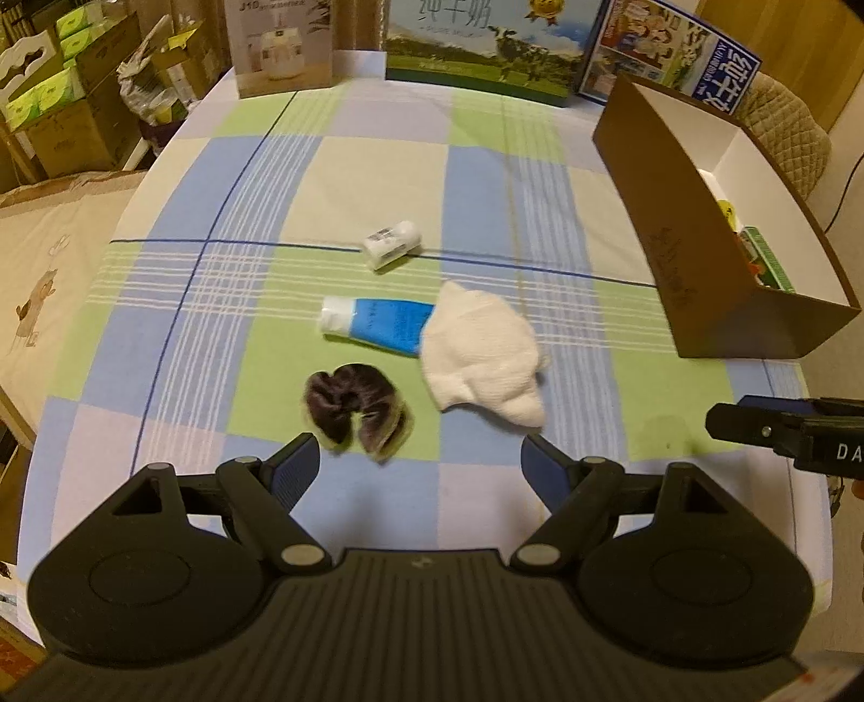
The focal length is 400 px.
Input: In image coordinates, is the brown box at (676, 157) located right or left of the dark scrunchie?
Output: right
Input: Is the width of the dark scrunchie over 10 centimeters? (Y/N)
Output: N
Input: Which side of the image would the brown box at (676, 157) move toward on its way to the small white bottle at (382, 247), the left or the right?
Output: left
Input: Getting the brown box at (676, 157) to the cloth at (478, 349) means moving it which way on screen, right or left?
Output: left
